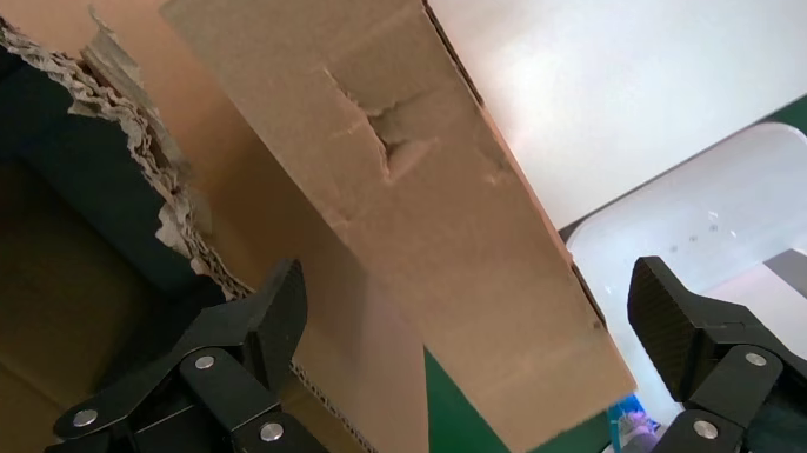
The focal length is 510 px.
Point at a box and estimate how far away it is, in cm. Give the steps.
Position in the image: (421, 134)
Edge pixels: (344, 242), (493, 124)
Size in pixels = sqrt((493 - 344)^2 + (242 - 124)^2) = 190 px
Physical size: about 4.8 cm
Depth = focal length * physical size / size in pixels = 510 * 4.8 / 190 = 12.9 cm
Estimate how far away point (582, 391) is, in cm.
16.5
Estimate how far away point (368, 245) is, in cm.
13.4
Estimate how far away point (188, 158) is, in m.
0.188
